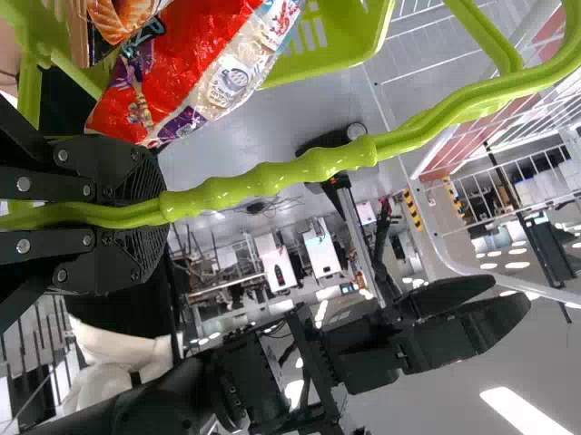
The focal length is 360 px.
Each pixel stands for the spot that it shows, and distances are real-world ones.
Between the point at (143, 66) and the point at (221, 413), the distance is 27.5 centimetres.
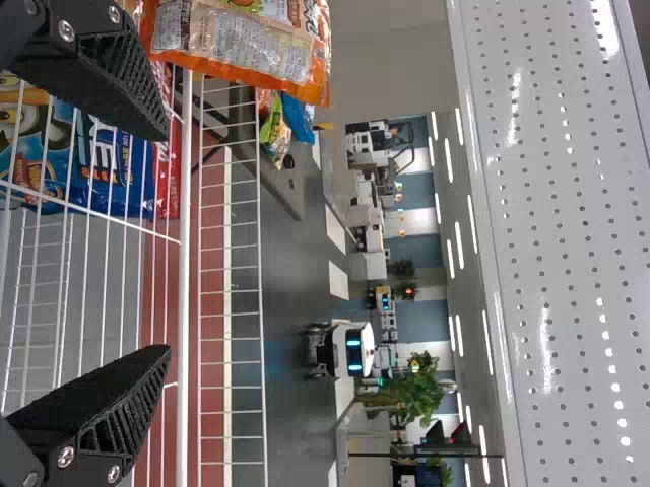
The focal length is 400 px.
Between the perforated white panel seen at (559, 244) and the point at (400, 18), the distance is 171.3 centimetres.
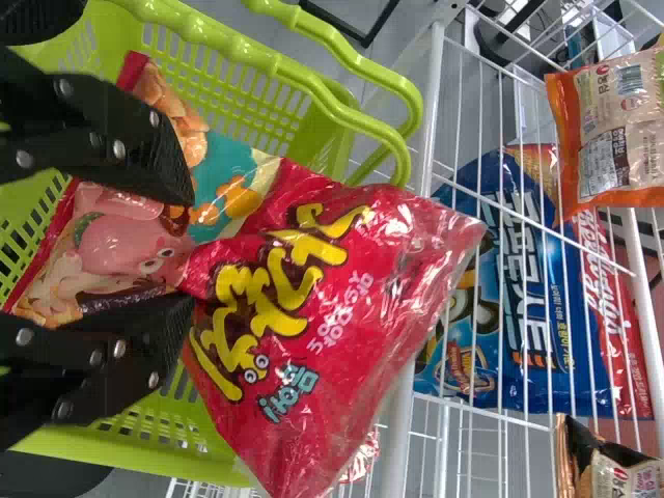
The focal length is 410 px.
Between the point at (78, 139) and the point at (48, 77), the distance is 1.6 centimetres.
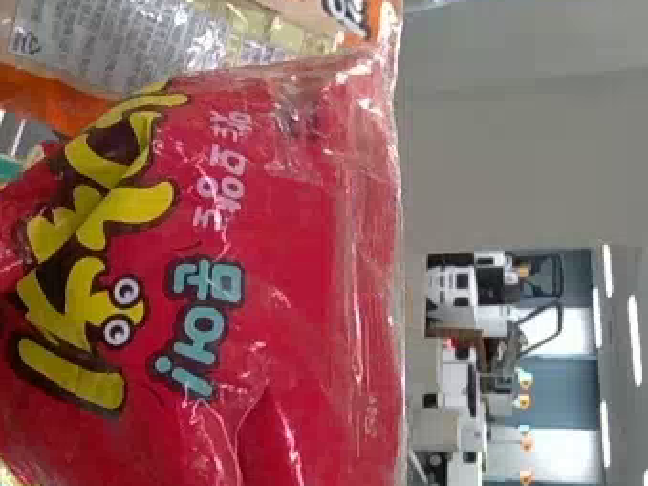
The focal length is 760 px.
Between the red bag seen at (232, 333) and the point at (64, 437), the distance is 4.0 centimetres.
